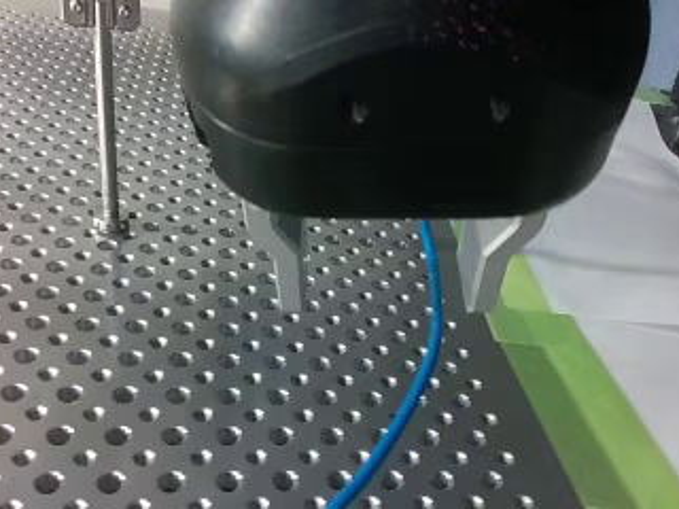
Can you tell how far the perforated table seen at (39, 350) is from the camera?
~10.3 inches

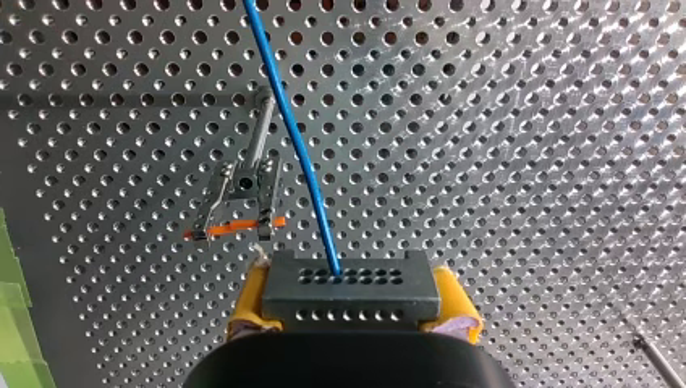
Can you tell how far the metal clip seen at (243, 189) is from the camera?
~8.9 inches

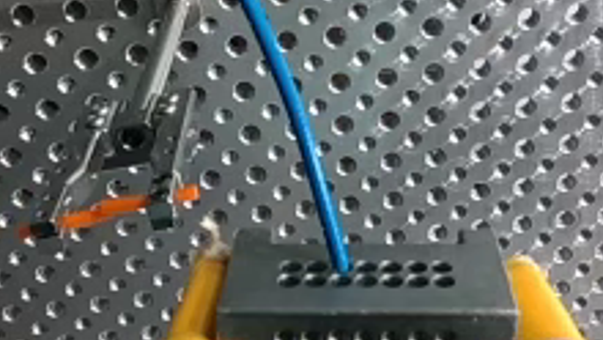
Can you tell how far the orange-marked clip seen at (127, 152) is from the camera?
~8.8 inches

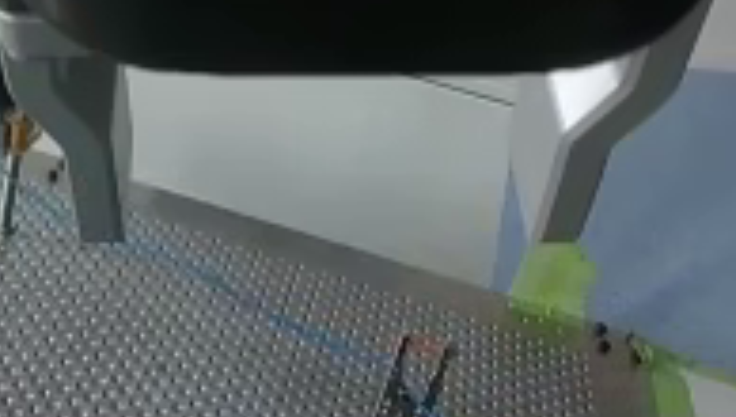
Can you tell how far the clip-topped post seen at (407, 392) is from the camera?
~27.2 inches

